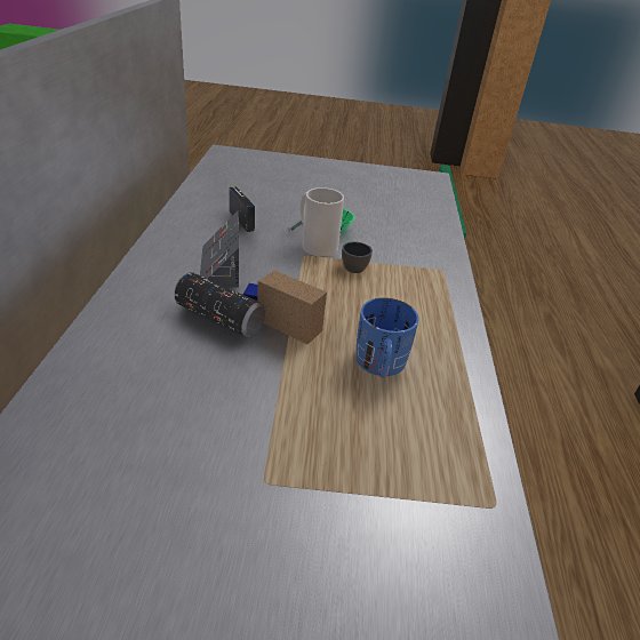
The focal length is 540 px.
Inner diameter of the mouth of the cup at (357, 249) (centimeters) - 5 cm
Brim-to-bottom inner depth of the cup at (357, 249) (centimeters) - 3 cm
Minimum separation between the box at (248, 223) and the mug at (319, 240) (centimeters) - 8 cm
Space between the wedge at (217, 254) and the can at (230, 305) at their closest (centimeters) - 3 cm
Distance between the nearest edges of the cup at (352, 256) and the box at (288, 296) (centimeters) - 16 cm
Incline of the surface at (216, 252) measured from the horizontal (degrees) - 49 degrees
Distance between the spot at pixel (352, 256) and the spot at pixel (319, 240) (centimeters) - 8 cm
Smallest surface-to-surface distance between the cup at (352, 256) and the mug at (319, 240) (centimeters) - 3 cm
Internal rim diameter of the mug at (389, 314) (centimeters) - 7 cm
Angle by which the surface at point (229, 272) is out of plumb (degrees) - 0 degrees
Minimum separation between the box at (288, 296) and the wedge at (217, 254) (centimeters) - 8 cm
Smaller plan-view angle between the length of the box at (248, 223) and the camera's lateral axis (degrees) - 61 degrees
